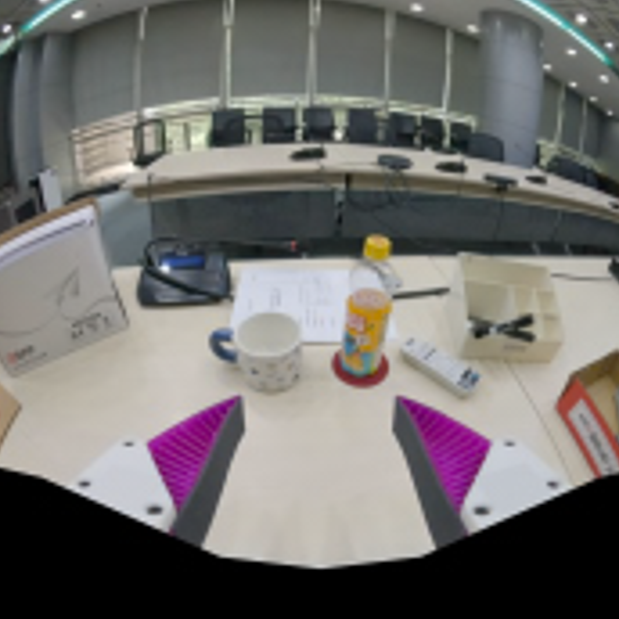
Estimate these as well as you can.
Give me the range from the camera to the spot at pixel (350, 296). 0.4 m.
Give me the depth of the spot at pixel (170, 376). 0.5 m.
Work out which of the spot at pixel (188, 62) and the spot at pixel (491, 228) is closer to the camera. The spot at pixel (491, 228).
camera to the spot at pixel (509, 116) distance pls 3.0 m.
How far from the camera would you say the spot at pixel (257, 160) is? 1.7 m.
